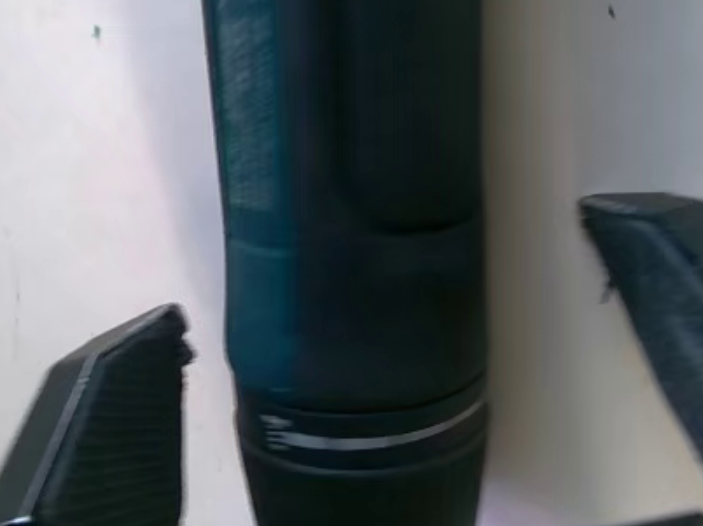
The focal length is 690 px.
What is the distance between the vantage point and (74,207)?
0.15 metres

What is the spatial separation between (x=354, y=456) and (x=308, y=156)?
42 mm

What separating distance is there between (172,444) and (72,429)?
0.077ft

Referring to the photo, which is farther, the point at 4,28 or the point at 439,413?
the point at 4,28

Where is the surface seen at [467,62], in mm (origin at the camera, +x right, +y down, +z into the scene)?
(15, -27, 91)

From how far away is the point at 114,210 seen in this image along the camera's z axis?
5.56 inches

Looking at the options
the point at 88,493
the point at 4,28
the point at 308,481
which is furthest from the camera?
the point at 4,28

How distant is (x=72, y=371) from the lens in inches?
3.23

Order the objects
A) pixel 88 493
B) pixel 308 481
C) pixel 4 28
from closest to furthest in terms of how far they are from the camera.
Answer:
pixel 88 493 < pixel 308 481 < pixel 4 28

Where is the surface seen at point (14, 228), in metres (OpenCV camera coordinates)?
(-0.078, -0.008, 0.156)

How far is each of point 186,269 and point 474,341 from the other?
2.57 inches

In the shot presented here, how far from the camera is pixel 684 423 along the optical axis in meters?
0.08

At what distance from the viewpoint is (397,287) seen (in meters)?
0.09

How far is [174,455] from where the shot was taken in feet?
0.31

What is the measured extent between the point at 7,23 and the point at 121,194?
4.4 cm

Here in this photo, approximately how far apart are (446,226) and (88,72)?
0.269 feet

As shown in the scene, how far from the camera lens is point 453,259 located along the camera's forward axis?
0.319ft

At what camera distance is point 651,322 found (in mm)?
83

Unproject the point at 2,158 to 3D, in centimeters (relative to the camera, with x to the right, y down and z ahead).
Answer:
(-7.9, -2.4, 15.1)

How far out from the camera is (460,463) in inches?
3.98

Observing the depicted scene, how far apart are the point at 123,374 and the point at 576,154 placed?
72 mm

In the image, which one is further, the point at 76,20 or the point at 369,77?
the point at 76,20
